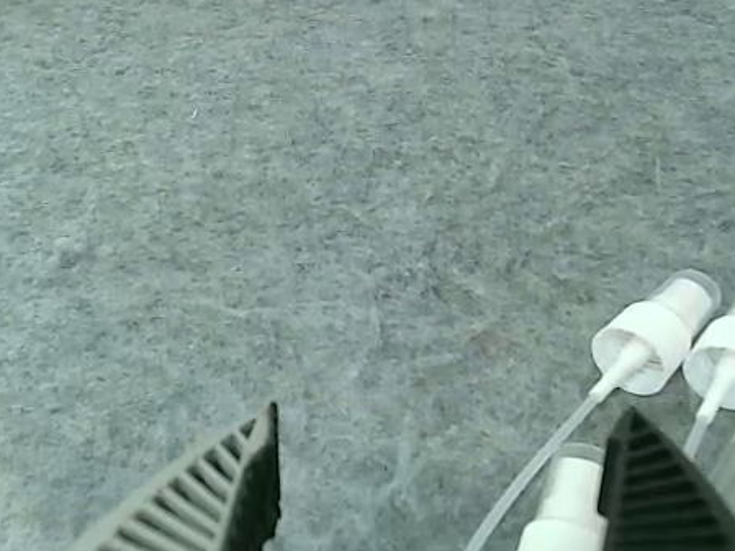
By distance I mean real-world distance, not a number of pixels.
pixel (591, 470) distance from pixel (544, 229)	4.1 inches
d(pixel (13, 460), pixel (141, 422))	1.4 inches
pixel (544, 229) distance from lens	10.7 inches
